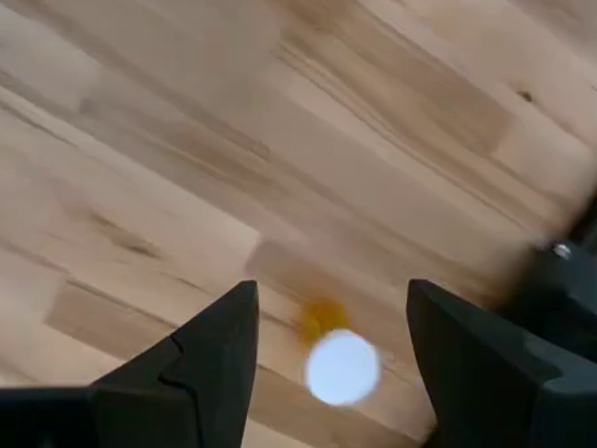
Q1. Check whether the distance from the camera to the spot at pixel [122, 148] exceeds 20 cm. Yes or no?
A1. Yes

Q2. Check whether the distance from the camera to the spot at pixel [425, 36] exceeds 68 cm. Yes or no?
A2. No

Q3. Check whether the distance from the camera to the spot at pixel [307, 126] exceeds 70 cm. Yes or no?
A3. No

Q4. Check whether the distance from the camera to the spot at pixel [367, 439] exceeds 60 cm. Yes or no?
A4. No

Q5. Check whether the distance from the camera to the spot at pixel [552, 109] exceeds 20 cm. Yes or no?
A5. Yes

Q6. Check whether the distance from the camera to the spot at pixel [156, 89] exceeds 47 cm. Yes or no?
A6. No

